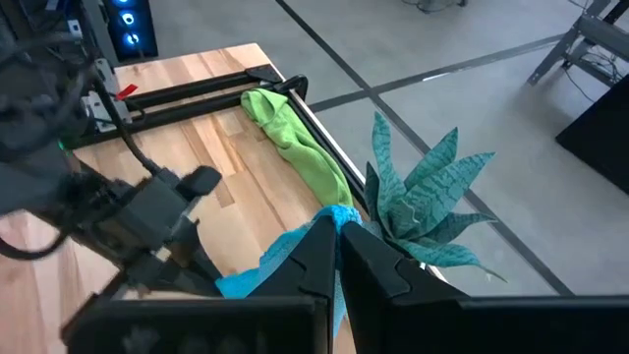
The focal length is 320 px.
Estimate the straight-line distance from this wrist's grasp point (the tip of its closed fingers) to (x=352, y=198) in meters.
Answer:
0.43

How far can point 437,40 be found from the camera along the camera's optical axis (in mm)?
2762

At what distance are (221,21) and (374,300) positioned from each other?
2.71 meters

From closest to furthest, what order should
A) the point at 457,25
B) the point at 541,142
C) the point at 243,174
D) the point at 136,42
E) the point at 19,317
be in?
the point at 19,317
the point at 243,174
the point at 136,42
the point at 541,142
the point at 457,25

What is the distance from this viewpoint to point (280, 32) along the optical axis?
2430 mm

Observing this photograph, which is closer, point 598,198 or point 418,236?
point 418,236

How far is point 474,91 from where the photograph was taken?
2390 millimetres

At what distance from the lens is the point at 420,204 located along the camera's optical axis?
38.0cm

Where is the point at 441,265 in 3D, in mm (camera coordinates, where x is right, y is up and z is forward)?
(123, -86, 304)

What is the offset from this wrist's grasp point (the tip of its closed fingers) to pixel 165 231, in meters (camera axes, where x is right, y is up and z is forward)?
(-0.127, -0.026, 0.142)

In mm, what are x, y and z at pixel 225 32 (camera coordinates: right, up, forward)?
(-635, 1035, 2313)

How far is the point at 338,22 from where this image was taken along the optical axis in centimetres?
266.7

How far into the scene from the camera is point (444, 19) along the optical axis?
3.03m

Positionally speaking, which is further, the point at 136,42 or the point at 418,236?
the point at 136,42

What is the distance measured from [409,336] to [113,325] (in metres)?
0.04

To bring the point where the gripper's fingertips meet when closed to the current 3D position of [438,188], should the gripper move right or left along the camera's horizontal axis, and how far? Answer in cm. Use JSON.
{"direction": "right", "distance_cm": 13.7}

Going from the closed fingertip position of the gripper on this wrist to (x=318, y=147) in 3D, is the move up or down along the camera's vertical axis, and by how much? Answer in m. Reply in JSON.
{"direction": "up", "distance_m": 0.067}

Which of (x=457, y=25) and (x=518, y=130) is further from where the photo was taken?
(x=457, y=25)

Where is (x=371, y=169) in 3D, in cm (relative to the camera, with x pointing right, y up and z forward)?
(6.7, 0.7, 37.1)

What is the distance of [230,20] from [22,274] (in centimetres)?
243.5

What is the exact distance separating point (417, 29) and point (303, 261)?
317.0cm

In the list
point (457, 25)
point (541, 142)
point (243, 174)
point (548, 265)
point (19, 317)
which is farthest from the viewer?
point (457, 25)

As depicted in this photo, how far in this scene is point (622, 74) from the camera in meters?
2.28

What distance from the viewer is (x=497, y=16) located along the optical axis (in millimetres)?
3281

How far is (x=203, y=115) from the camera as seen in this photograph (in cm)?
60.6

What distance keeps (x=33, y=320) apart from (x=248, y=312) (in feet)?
1.60

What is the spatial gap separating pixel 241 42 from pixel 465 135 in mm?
1665
